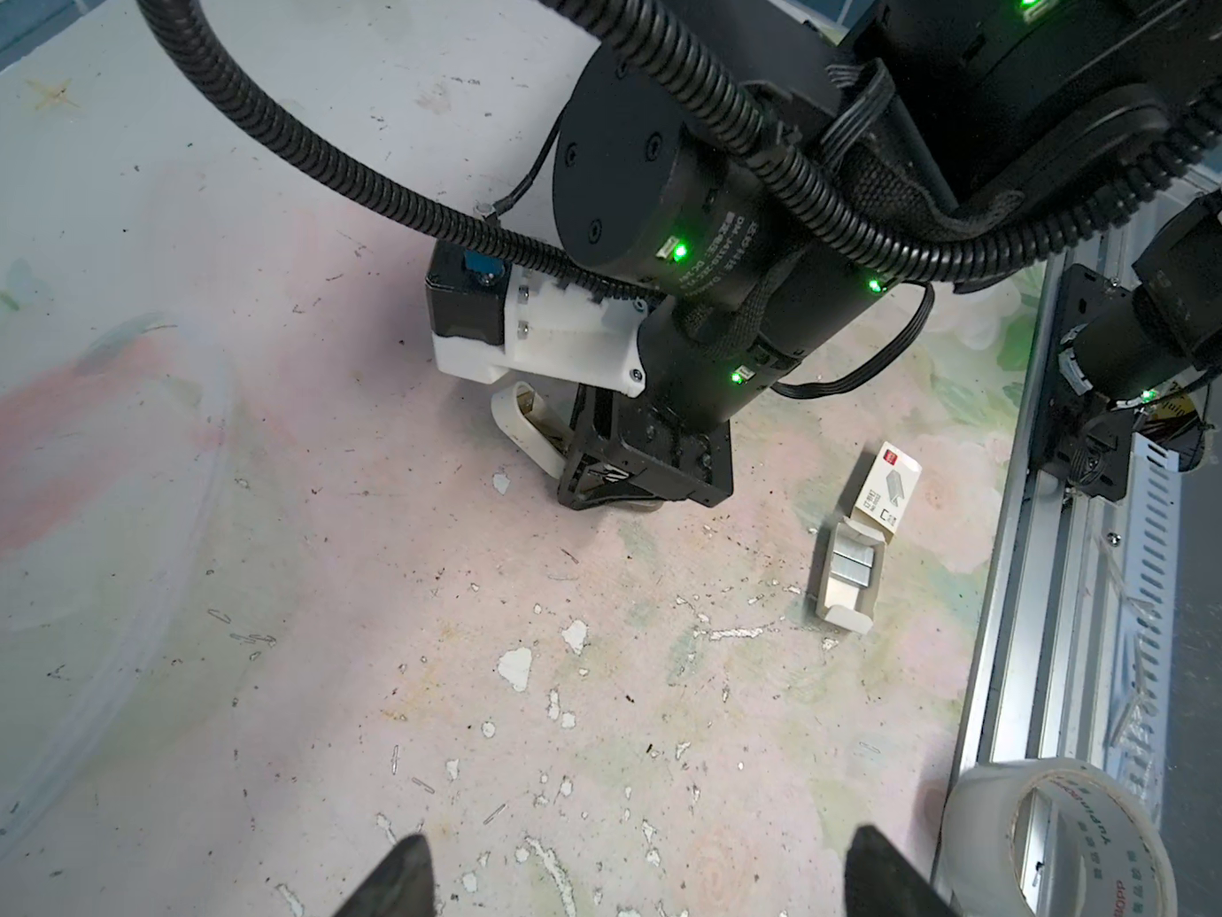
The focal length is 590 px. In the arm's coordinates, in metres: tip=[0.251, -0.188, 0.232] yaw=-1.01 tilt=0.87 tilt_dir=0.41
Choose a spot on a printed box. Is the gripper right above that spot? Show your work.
Printed box: pixel (887, 489)
Going straight down, the gripper lands at: (548, 805)
Error right in the picture ≈ 0.207 m
Error up in the picture ≈ 0.169 m
Picture right, in the arm's axes = (cos(yaw), sin(yaw)) = (cos(-1.01), sin(-1.01)) = (0.532, -0.847)
Picture up, in the arm's axes = (-sin(yaw), cos(yaw)) = (0.847, 0.532)
Move = error right × picture right + error up × picture up = 0.207 × (0.532, -0.847) + 0.169 × (0.847, 0.532) = (0.253, -0.085) m
New position = tip + move = (0.251, -0.188) + (0.253, -0.085) = (0.504, -0.273) m
Distance to move = √(0.253² + (-0.085)²) = 0.267 m
Lined up (within 0.02 m)? 0.267 ≥ 0.02, so no
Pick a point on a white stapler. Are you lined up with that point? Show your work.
White stapler: pixel (522, 421)
Going straight down, the gripper lands at: (548, 805)
Error right in the picture ≈ -0.025 m
Error up in the picture ≈ 0.167 m
Picture right, in the arm's axes = (cos(yaw), sin(yaw)) = (cos(-1.01), sin(-1.01)) = (0.532, -0.847)
Picture up, in the arm's axes = (-sin(yaw), cos(yaw)) = (0.847, 0.532)
Move = error right × picture right + error up × picture up = -0.025 × (0.532, -0.847) + 0.167 × (0.847, 0.532) = (0.128, 0.110) m
New position = tip + move = (0.251, -0.188) + (0.128, 0.110) = (0.379, -0.078) m
Distance to move = √(0.128² + 0.110²) = 0.169 m
Lined up (within 0.02 m)? 0.169 ≥ 0.02, so no
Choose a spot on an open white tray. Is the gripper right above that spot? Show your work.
Open white tray: pixel (847, 573)
Going straight down, the gripper lands at: (548, 805)
Error right in the picture ≈ 0.176 m
Error up in the picture ≈ 0.117 m
Picture right, in the arm's axes = (cos(yaw), sin(yaw)) = (cos(-1.01), sin(-1.01)) = (0.532, -0.847)
Picture up, in the arm's axes = (-sin(yaw), cos(yaw)) = (0.847, 0.532)
Move = error right × picture right + error up × picture up = 0.176 × (0.532, -0.847) + 0.117 × (0.847, 0.532) = (0.193, -0.087) m
New position = tip + move = (0.251, -0.188) + (0.193, -0.087) = (0.444, -0.275) m
Distance to move = √(0.193² + (-0.087)²) = 0.212 m
Lined up (within 0.02 m)? 0.212 ≥ 0.02, so no
